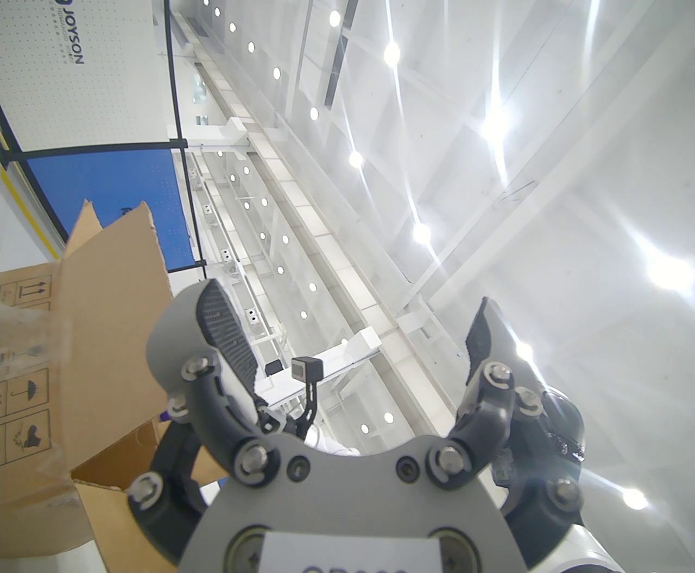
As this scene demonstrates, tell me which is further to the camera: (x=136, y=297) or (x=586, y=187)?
(x=586, y=187)

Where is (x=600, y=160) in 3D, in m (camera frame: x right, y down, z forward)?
(1.951, -0.994, 1.908)

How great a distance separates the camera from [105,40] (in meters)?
1.323

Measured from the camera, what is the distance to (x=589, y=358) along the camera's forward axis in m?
2.412

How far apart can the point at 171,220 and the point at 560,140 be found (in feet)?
11.428

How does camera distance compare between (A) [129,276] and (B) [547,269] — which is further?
(B) [547,269]

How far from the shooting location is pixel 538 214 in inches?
94.23

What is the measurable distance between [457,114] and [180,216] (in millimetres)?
2948

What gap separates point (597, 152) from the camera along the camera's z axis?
6.244 ft

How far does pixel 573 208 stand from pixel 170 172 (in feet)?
11.083

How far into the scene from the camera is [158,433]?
0.426 m

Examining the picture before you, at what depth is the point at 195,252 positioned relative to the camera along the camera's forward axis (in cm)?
277.3

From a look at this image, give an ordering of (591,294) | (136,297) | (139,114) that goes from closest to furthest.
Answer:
(136,297) → (139,114) → (591,294)

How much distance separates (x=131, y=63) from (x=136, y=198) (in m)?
0.960

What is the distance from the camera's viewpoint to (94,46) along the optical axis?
51.91 inches

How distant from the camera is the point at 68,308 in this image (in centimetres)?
24.1

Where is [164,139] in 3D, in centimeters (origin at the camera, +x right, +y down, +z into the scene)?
(-140.9, -108.7, 184.3)

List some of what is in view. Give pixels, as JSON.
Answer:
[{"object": "ceiling", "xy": [488, 216]}]
